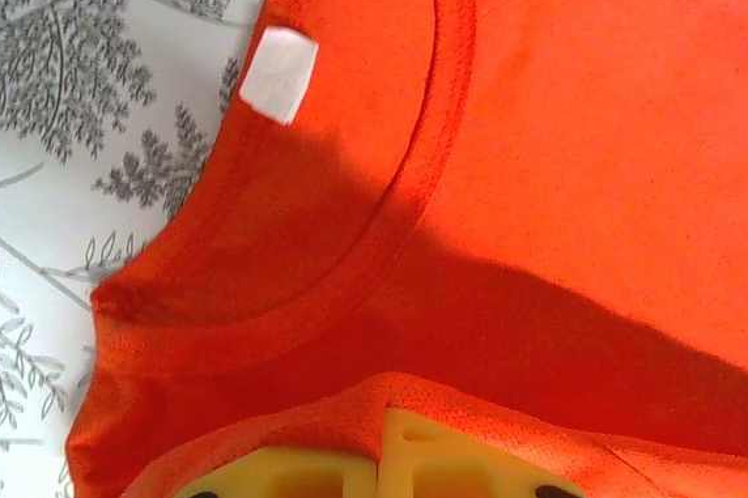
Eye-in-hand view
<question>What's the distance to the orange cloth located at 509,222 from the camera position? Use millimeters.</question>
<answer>Somewhere near 200 millimeters.</answer>
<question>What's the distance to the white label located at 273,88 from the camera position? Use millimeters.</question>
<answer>Somewhere near 160 millimeters.</answer>
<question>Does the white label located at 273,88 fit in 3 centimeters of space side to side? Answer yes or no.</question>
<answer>yes</answer>
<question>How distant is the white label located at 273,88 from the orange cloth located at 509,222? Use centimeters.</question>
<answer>About 10.3 centimeters.</answer>
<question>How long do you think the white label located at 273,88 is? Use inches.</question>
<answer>It's 1.1 inches long.</answer>
